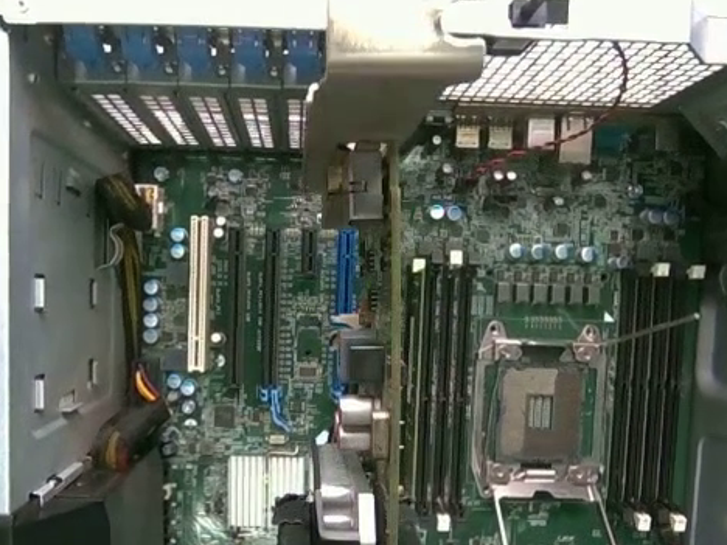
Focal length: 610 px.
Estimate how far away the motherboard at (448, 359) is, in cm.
35.4
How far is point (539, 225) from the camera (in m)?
0.35
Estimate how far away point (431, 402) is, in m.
0.35
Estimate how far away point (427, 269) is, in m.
0.34
